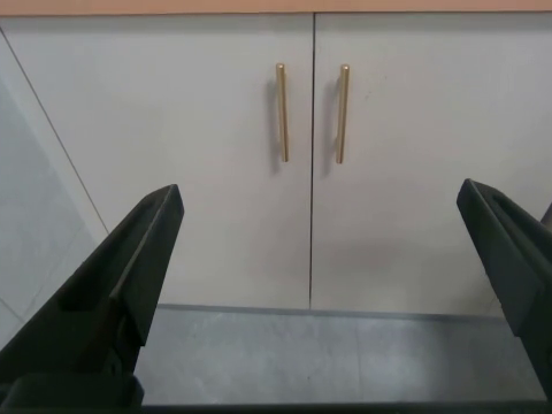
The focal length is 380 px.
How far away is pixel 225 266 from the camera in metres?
0.765

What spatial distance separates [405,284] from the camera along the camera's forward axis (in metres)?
0.766

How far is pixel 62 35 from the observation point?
0.468 meters

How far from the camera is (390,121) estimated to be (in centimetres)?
50.9

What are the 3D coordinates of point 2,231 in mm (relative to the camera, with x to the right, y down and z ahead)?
(-385, 35, 534)

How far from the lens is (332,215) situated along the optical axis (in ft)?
2.115

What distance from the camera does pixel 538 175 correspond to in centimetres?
55.1

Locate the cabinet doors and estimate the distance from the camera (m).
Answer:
(192, 150), 0.571 m

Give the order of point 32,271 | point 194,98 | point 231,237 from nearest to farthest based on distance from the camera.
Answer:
1. point 194,98
2. point 32,271
3. point 231,237

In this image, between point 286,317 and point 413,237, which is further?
point 286,317

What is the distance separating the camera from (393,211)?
0.625 meters

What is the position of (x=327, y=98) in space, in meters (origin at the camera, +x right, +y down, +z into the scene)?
(0.067, -0.145, 0.494)

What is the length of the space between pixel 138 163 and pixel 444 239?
543 mm

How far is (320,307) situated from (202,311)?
0.321 metres

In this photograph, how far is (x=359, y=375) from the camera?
84.2 cm

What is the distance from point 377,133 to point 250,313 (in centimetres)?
62.0

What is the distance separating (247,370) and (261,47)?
705 mm

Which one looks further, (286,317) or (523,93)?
(286,317)
